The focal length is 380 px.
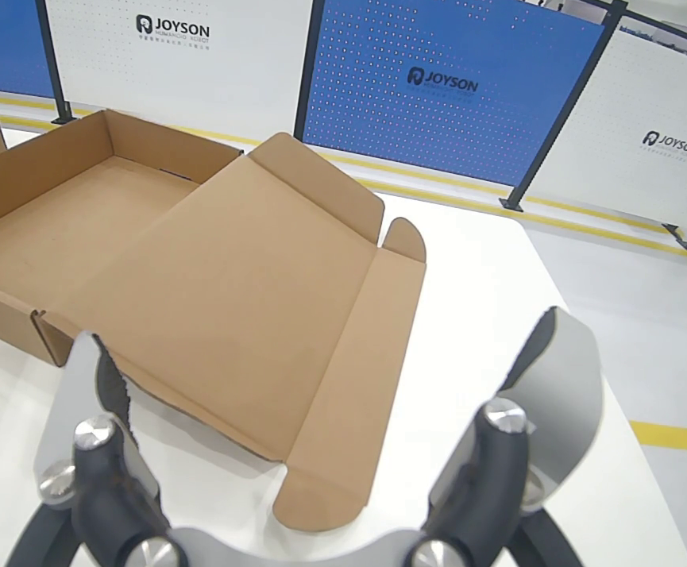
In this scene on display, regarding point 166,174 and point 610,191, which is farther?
point 610,191

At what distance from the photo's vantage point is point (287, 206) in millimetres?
451

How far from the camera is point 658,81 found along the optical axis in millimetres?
2191

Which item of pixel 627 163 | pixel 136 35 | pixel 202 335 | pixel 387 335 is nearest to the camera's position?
pixel 202 335

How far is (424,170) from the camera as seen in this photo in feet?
8.554

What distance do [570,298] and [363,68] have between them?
5.363 feet

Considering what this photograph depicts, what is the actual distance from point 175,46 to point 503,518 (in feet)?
8.628

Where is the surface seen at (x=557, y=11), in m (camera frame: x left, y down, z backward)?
(-1.068, -1.354, -2.019)

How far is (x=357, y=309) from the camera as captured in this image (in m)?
0.406

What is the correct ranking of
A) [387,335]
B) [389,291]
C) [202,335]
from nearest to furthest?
[202,335]
[387,335]
[389,291]

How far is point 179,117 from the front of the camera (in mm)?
2354

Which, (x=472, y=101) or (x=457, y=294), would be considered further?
(x=472, y=101)

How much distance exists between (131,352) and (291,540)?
0.169 m

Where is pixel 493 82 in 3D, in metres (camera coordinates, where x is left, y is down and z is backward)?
(-0.823, -1.104, -2.235)

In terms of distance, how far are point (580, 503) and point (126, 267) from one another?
1.362 feet

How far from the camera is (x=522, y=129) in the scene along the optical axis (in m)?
2.405

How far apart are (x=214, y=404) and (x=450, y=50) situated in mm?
2386

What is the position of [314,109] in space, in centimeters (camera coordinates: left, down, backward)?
(17.1, -103.8, -234.7)

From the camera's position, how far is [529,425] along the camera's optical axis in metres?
0.083

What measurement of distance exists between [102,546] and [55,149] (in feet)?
1.737

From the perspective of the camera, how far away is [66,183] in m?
0.454

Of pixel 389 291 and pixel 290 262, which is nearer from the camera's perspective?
pixel 290 262

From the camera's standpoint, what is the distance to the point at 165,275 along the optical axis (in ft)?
1.010
